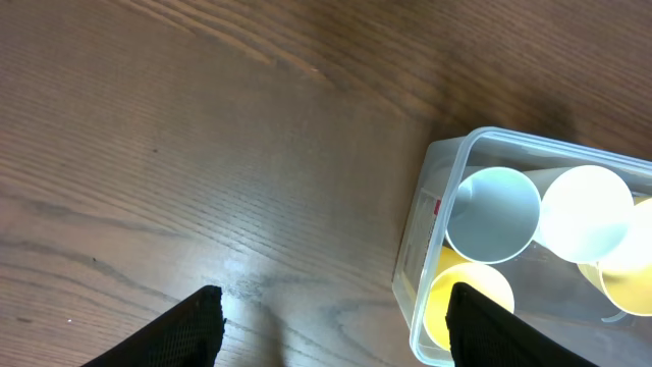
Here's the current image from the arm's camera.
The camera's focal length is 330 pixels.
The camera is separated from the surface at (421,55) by 0.317 m.
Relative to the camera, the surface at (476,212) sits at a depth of 0.324 m.
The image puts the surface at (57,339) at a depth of 0.320 m.
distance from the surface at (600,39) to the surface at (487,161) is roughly 0.169 m
